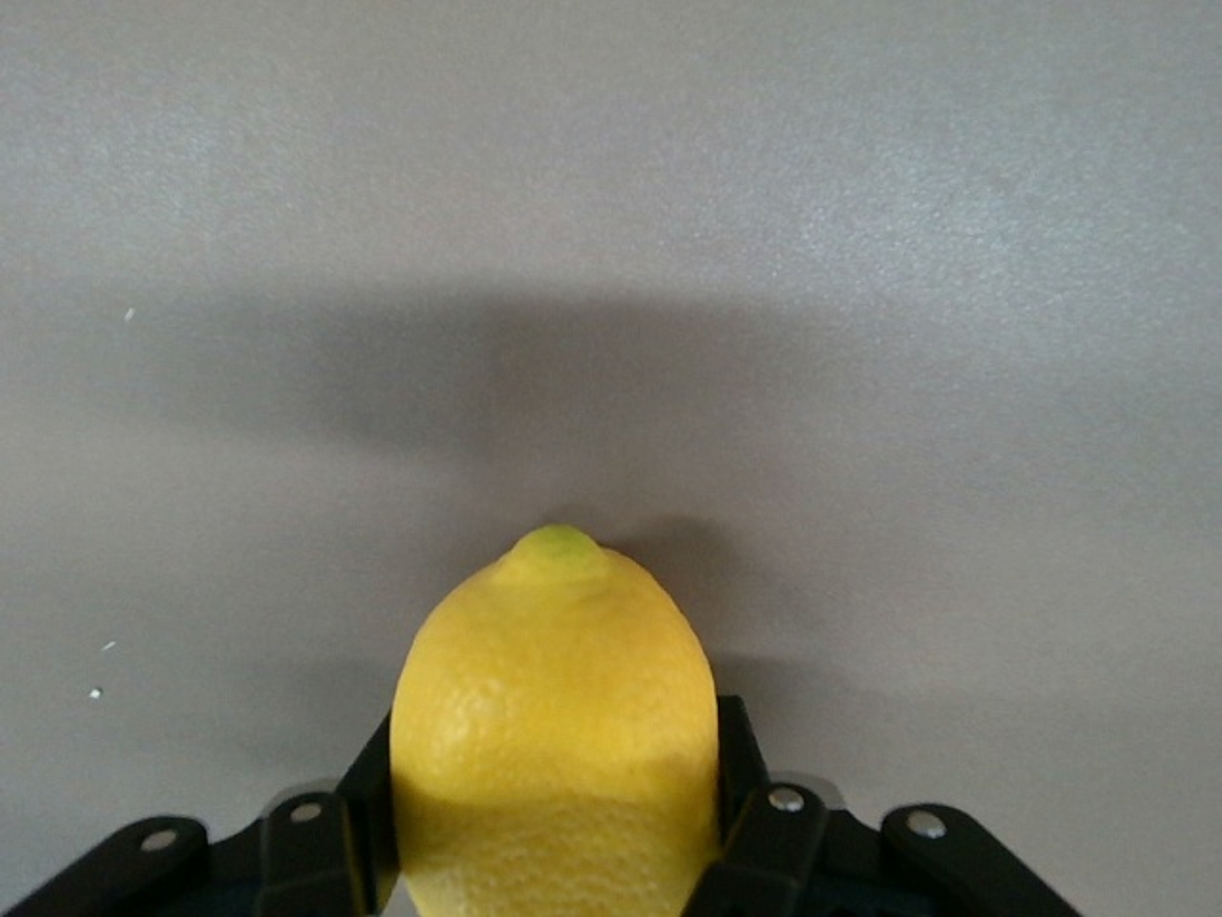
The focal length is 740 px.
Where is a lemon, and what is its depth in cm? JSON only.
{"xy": [554, 715], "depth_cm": 11.4}
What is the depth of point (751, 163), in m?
0.140
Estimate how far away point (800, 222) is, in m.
0.141
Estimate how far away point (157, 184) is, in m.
0.155
